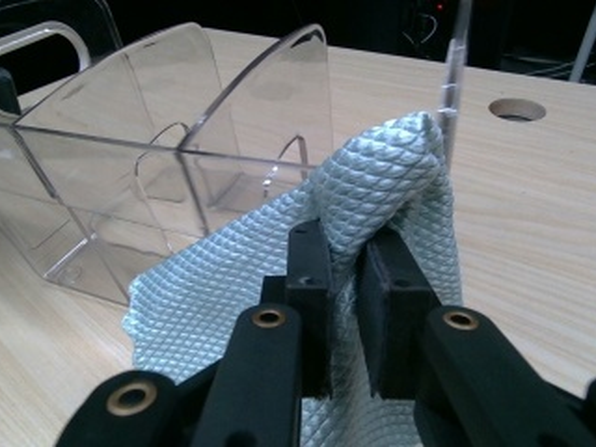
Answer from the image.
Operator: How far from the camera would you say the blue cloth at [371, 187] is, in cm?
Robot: 8.6 cm
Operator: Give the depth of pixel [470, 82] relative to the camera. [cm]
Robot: 43.3 cm
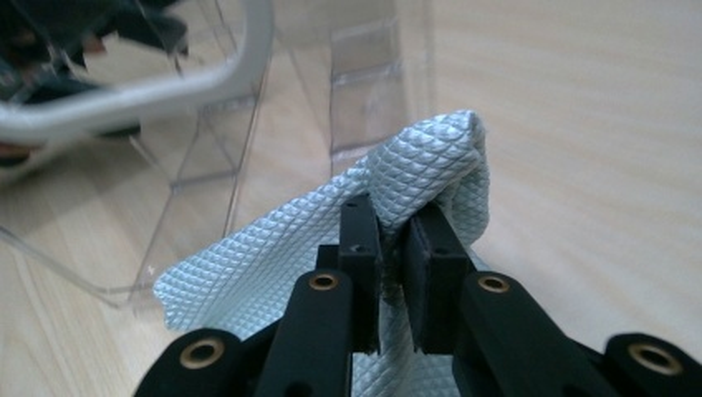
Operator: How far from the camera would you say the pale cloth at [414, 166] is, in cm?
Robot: 8.6 cm
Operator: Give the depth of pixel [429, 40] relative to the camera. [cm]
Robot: 27.7 cm
